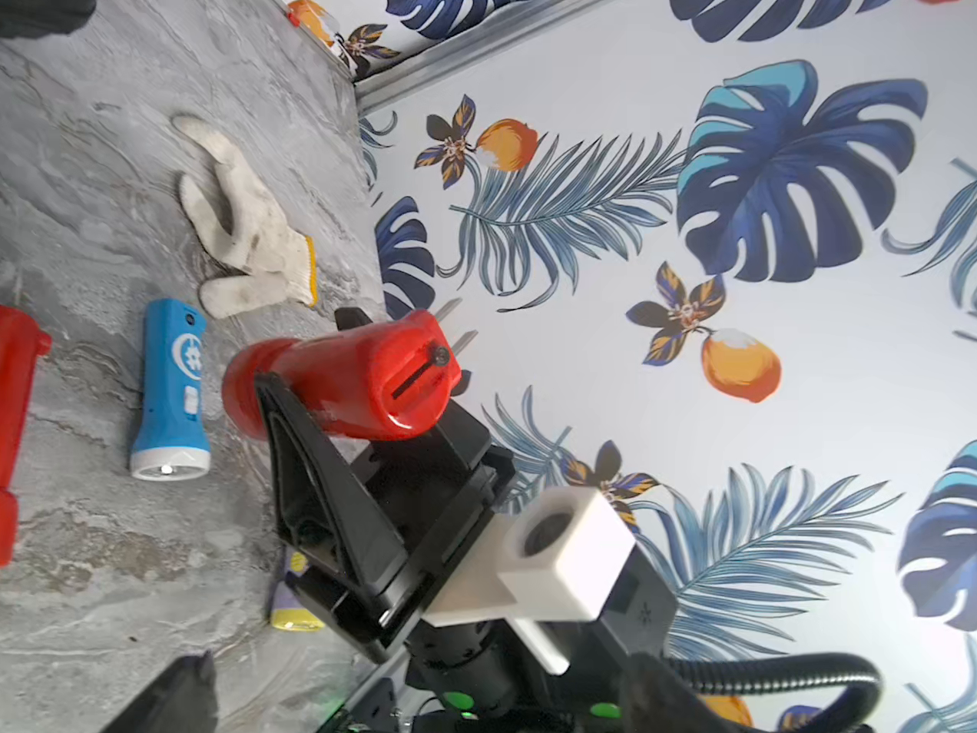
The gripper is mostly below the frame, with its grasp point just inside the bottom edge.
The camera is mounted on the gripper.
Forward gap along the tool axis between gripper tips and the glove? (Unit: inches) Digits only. 16.1
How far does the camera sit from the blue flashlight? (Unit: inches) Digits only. 12.8
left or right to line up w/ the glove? left
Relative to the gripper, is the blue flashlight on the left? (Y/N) Y
